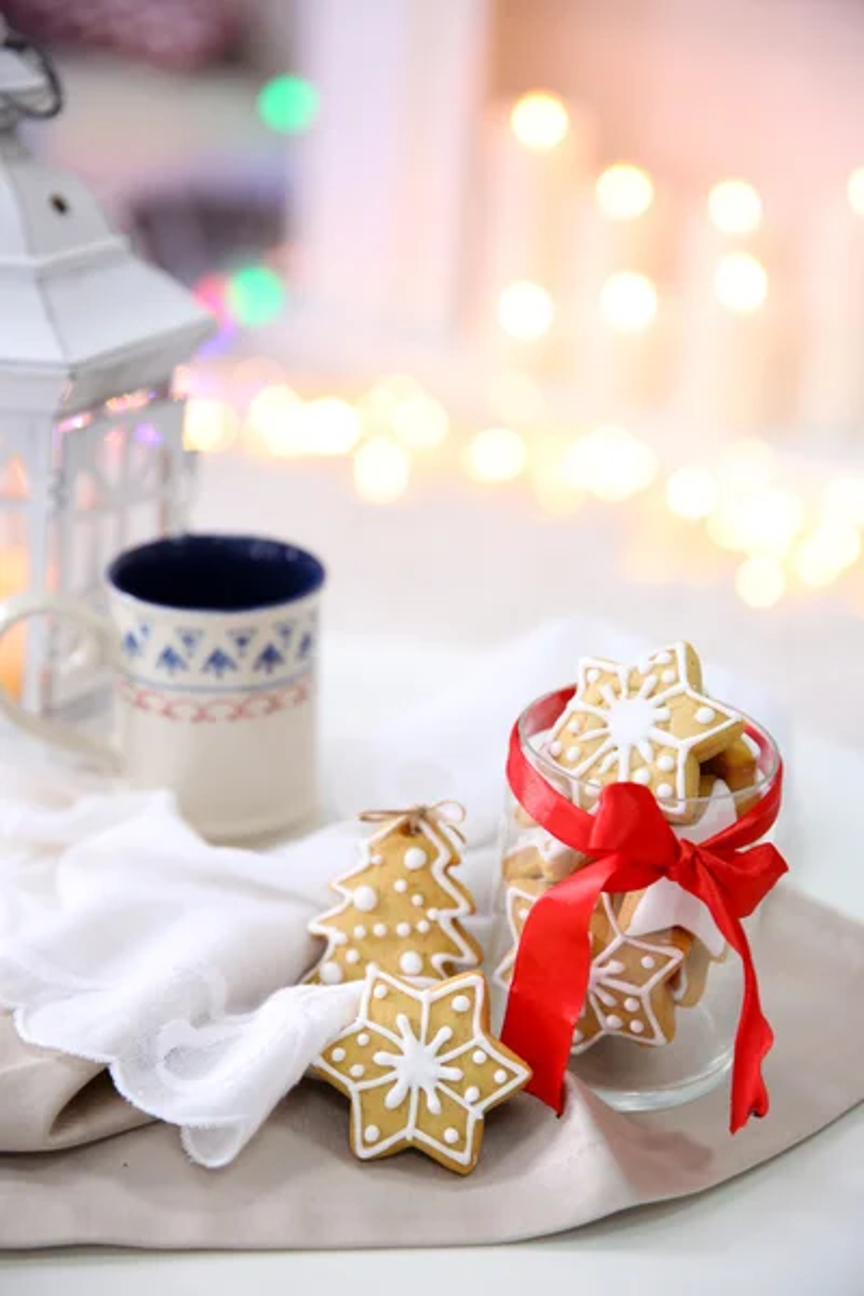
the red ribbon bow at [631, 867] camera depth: 0.852 m
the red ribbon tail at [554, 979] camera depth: 0.865 m
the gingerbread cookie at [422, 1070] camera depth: 0.855 m
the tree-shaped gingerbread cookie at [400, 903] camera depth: 0.919 m
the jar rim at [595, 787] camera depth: 0.860 m
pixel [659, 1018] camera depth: 0.875 m
